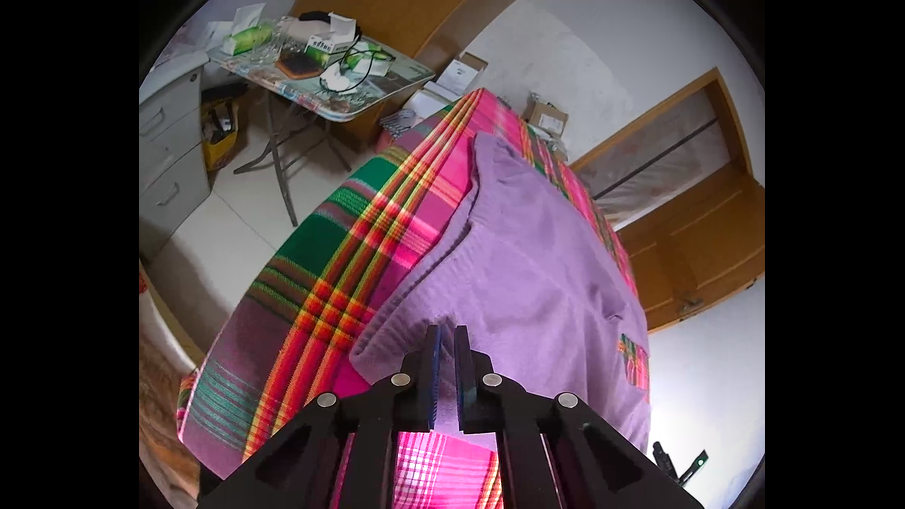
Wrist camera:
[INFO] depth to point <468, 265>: 169 mm
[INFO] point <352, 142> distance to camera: 1020 mm
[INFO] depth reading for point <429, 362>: 93 mm
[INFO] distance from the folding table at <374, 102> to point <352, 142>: 750 mm
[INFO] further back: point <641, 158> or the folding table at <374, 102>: point <641, 158>
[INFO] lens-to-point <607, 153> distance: 1347 mm
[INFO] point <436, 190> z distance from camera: 199 mm
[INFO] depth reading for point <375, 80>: 444 mm
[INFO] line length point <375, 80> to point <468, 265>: 578 mm
